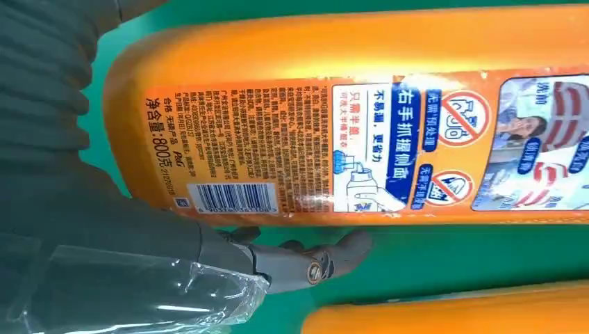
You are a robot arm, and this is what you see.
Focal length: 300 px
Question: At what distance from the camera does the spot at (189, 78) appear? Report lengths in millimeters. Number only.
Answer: 89

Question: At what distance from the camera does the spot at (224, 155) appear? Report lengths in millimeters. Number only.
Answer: 99

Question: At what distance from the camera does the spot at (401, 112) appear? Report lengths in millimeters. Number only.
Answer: 84

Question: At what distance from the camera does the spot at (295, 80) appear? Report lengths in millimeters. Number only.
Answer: 85

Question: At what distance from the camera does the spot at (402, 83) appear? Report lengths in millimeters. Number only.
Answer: 82

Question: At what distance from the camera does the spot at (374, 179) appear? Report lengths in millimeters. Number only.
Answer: 96

